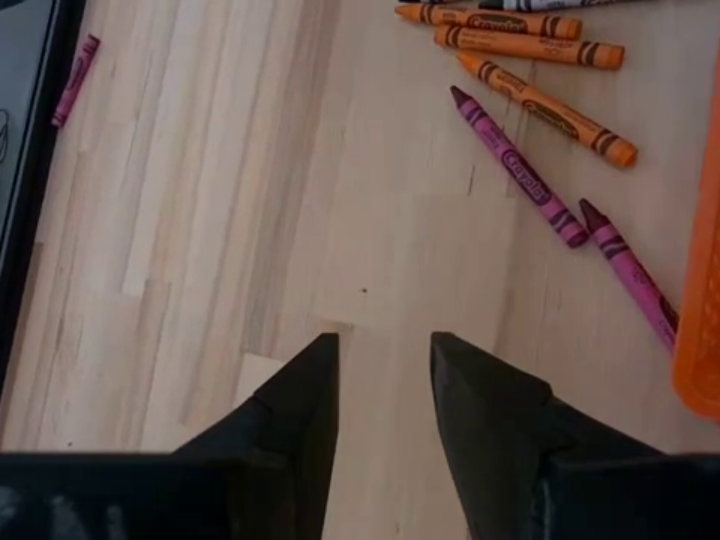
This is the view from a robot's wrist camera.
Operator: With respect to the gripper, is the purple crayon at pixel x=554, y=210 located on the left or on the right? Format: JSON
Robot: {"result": "right"}
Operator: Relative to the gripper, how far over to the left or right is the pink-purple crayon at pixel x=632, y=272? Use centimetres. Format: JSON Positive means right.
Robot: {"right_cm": 9.1}
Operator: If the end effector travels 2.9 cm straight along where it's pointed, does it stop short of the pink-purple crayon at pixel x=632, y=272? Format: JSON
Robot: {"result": true}
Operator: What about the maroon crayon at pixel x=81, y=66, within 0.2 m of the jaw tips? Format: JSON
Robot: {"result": false}
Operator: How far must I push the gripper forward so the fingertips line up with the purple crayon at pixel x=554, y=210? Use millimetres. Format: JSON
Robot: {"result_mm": 92}
